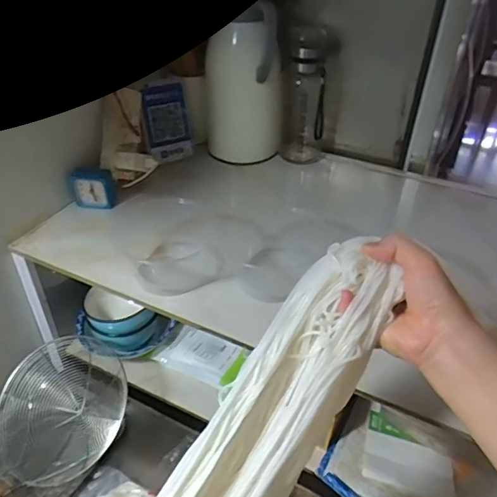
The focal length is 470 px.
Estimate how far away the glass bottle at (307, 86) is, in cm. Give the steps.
Opposite edges: (310, 25), (299, 164)
True size: about 25.5 cm
Apparent size = sqrt((310 - 299)^2 + (164 - 25)^2) = 139 px
Depth = focal length * true size / apparent size = 470 * 25.5 / 139 = 86.2 cm
